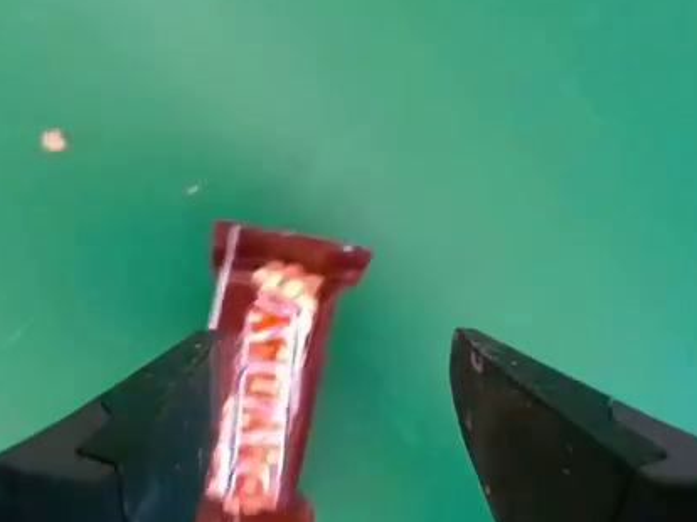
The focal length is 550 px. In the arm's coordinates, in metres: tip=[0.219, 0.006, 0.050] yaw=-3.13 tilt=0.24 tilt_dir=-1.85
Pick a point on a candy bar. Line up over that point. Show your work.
Candy bar: pixel (265, 383)
Going straight down, the gripper lands at: (317, 316)
Offset right in the image ~ -0.013 m
Offset up in the image ~ -0.018 m
Image right, in the arm's axes = (cos(yaw), sin(yaw)) = (cos(-3.13), sin(-3.13)) = (-1.000, -0.012)
Image up, in the arm's axes = (-sin(yaw), cos(yaw)) = (0.012, -1.000)
Move = offset right * image right + offset up * image up = -0.013 * (-1.000, -0.012) + (-0.018) * (0.012, -1.000) = (0.013, 0.018) m
Goal = tip + move = (0.219, 0.006) + (0.013, 0.018) = (0.232, 0.024) m
Distance to move = sqrt(0.013**2 + 0.018**2) = 0.022 m
Lined up before moving (within 0.02 m)? 0.022 >= 0.02, so no
